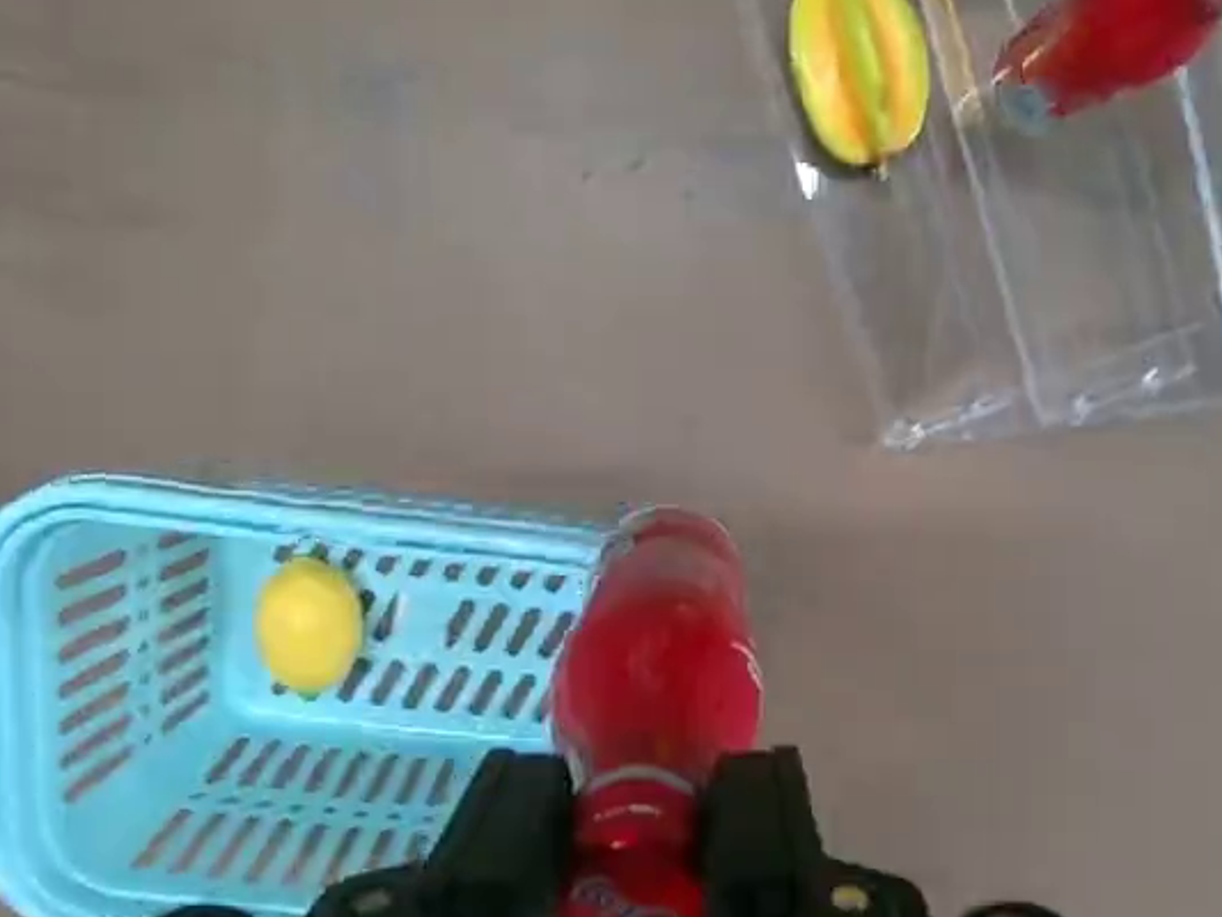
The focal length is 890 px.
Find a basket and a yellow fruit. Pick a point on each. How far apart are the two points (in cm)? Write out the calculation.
Basket: at (150, 778), depth: about 50.4 cm
Yellow fruit: at (858, 44), depth: about 45.5 cm
Difference in the image plane: about 56.0 cm
Depth difference = 50.4 - 45.5 = 4.9 cm
Total distance = sqrt(difference in the image plane^2 + depth difference^2) = sqrt(56.0^2 + 4.9^2) = 56.2 cm
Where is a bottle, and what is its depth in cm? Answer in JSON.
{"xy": [1142, 14], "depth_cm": 32.5}
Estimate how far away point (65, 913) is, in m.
0.429
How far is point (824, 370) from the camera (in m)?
0.559
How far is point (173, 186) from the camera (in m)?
0.521
